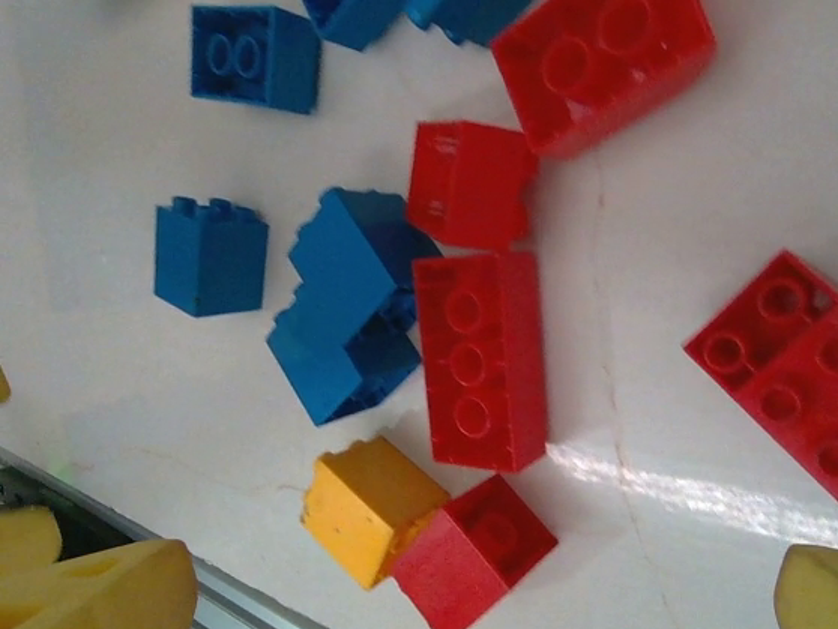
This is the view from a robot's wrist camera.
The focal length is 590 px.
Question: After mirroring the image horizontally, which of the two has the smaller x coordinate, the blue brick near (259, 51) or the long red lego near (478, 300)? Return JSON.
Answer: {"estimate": "the long red lego"}

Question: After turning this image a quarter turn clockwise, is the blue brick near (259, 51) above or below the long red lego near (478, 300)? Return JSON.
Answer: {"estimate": "above"}

